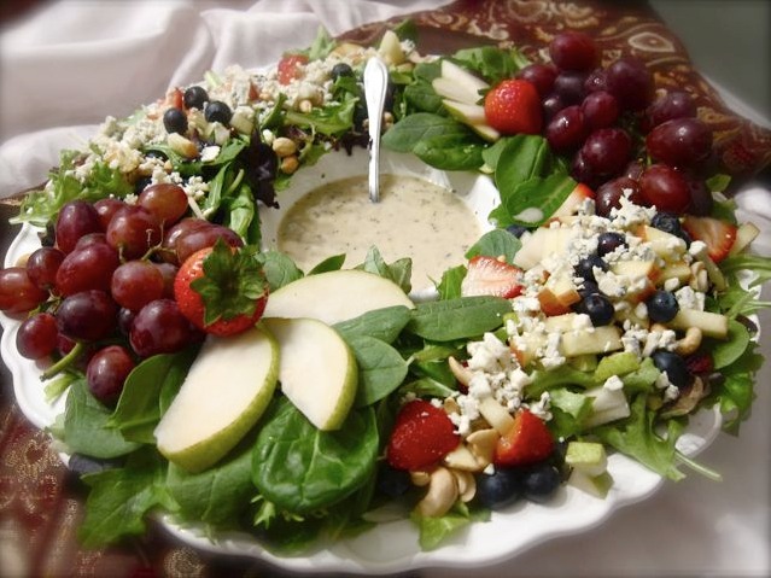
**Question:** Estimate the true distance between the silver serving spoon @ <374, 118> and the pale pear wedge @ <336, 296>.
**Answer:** 7 inches

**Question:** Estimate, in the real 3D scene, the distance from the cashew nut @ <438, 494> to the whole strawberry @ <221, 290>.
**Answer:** 5 inches

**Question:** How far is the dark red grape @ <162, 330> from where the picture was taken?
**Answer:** 18 inches

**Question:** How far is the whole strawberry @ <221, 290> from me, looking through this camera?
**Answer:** 18 inches

